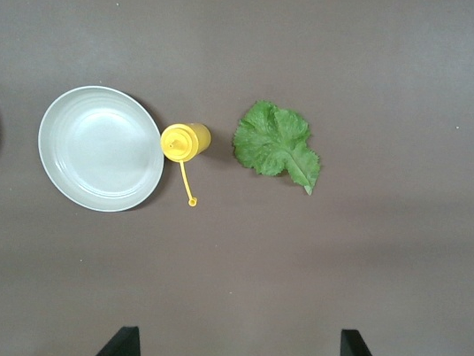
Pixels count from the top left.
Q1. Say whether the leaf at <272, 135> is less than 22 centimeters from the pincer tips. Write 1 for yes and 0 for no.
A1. 0

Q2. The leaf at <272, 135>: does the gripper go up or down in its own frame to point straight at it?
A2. up

